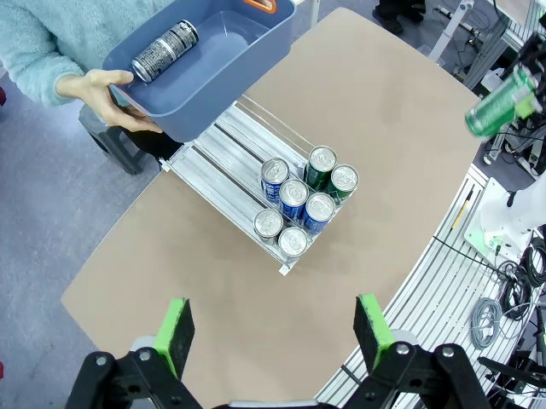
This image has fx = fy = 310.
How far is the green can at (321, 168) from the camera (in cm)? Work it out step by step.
True span ~ 4.5 cm
Edges: (308, 162), (330, 173)
Span in pixels = sqrt((330 - 308)**2 + (173 - 162)**2) = 25 px
Distance from the camera = focal length * true span / span in pixels = 310 * 4.5 / 25 = 55.8 cm
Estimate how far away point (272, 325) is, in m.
0.613
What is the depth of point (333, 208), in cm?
52.7
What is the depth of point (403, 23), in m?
1.939
